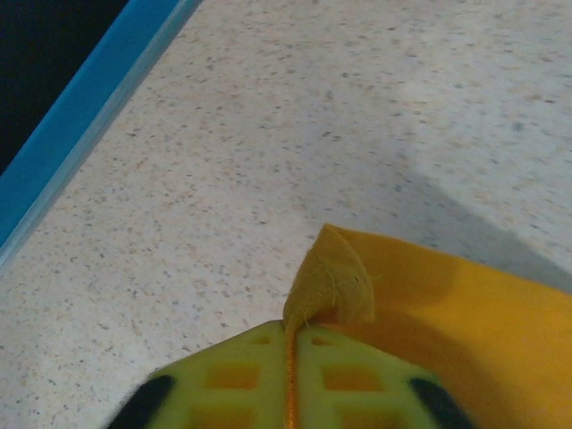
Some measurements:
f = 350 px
Which is farther from the spot the photo was taken from, pixel (x=222, y=96) or pixel (x=385, y=337)?
A. pixel (x=222, y=96)
B. pixel (x=385, y=337)
A
what is distance of pixel (x=162, y=251) to the camera
A. 0.21 meters
B. 0.46 meters
C. 0.10 meters
A
What's the straight distance from pixel (x=385, y=337) over to pixel (x=222, y=96)?
A. 0.25 meters
B. 0.17 meters
C. 0.35 meters
D. 0.12 meters
B
Between pixel (x=71, y=264) and pixel (x=548, y=122), what's closest to the camera?
A. pixel (x=548, y=122)
B. pixel (x=71, y=264)
A
What's the depth of pixel (x=252, y=212) in this frame?
A. 0.20 meters
B. 0.11 meters
A
Does the gap between the lens and pixel (x=295, y=29) exceed 0.1 meters?
A. Yes
B. No
A
